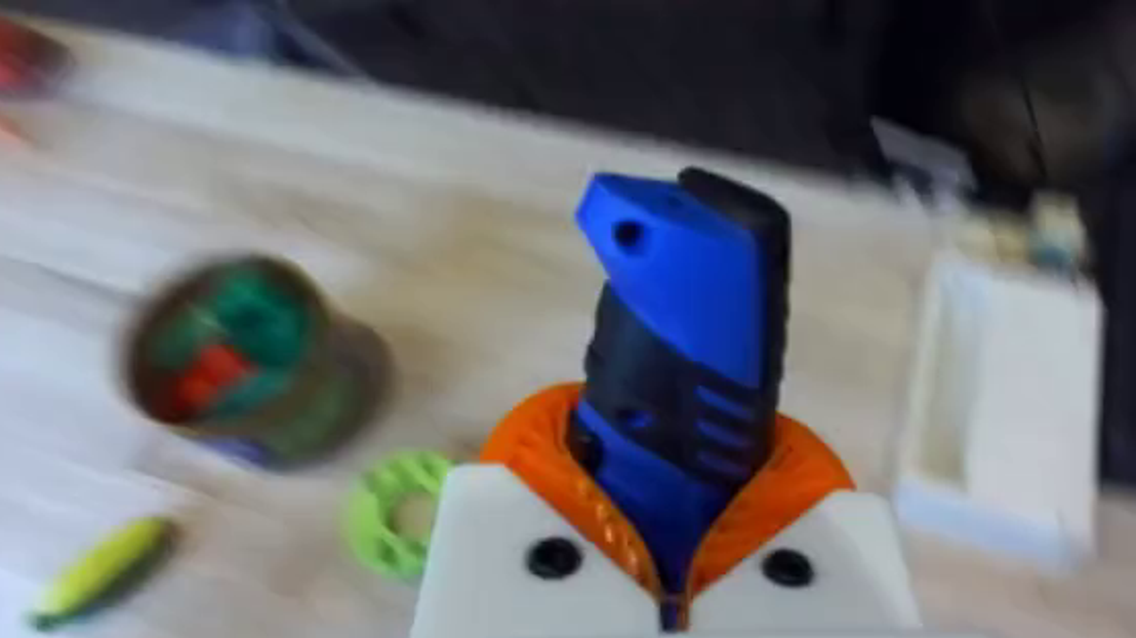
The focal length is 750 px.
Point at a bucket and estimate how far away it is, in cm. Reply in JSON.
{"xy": [300, 368], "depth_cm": 49.4}
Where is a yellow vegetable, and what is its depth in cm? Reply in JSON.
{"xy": [117, 561], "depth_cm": 50.9}
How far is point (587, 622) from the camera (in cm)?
11.7
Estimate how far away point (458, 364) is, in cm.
60.0
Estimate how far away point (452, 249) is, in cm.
65.2
